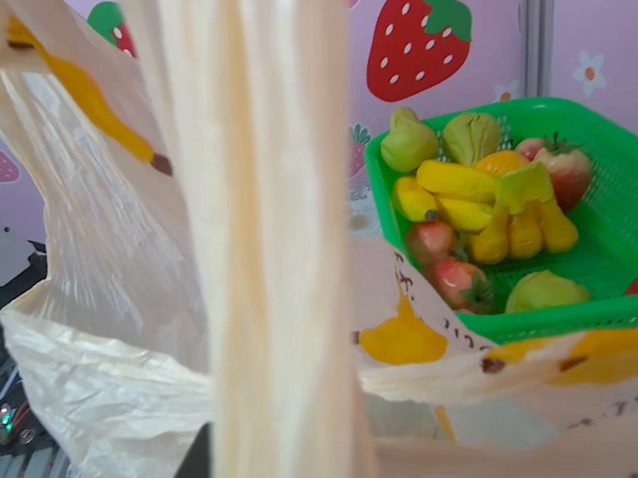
camera depth of the spot at pixel 19,449: 0.418m
distant one of the spot at pixel 525,255, the spot at pixel 494,90: The spot at pixel 494,90
lens-to-spot at pixel 10,270 distance: 0.408m
the spot at pixel 620,163–the spot at pixel 10,270 distance: 0.641m
the spot at pixel 2,403 depth: 0.452m
the spot at pixel 525,255 distance from the spot at pixel 19,449: 0.549m
